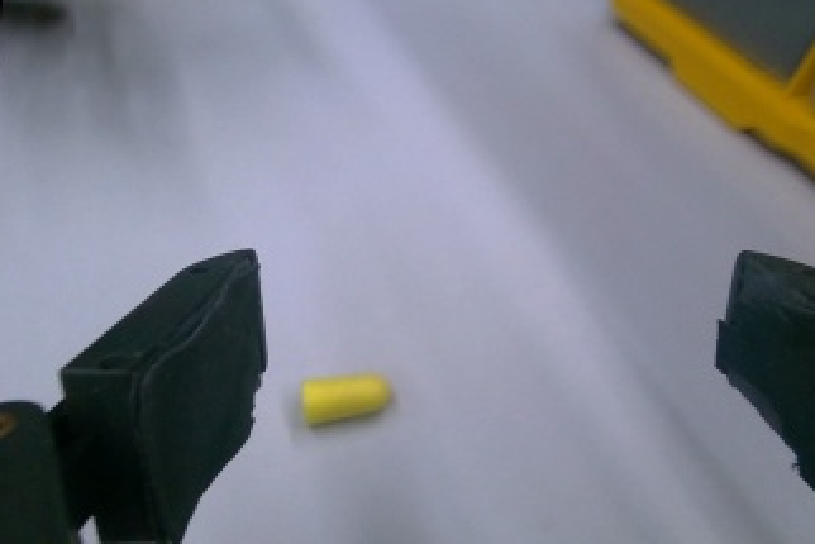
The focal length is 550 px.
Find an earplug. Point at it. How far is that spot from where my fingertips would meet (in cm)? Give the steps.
Where the fingertips would meet: pixel (488, 272), depth ≈ 11.2 cm
Earplug: pixel (345, 398), depth ≈ 15.1 cm
Forward = object depth - fingertip depth = 15.1 - 11.2 = 3.9 cm
Right of the fingertips ≈ -3.6 cm
Down from the fingertips ≈ 3.7 cm
Total distance = √(forward² + right² + down²) = √(3.9² + (-3.6)² + 3.7²) = 6.5 cm
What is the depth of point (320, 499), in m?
0.142
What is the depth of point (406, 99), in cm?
26.9
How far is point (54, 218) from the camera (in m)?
0.196
